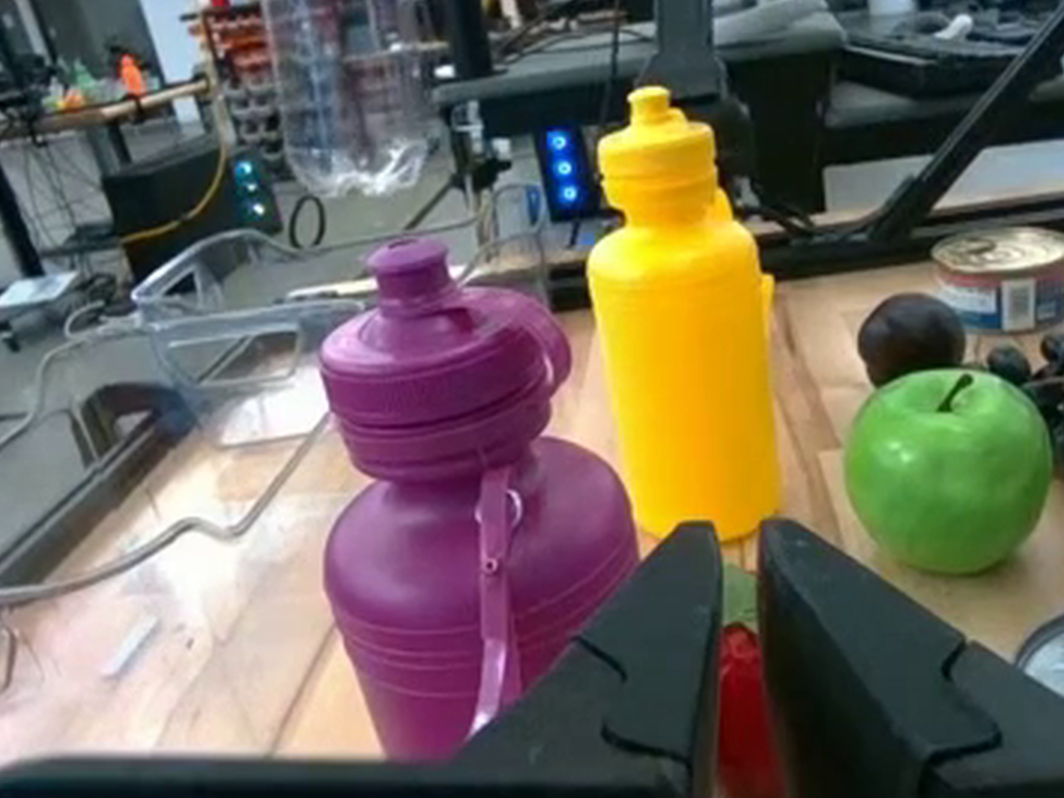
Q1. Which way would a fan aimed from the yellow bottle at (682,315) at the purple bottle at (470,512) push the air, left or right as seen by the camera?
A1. left

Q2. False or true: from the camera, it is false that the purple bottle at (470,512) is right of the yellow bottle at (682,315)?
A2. true

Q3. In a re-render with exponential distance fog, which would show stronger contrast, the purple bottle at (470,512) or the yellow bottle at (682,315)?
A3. the purple bottle

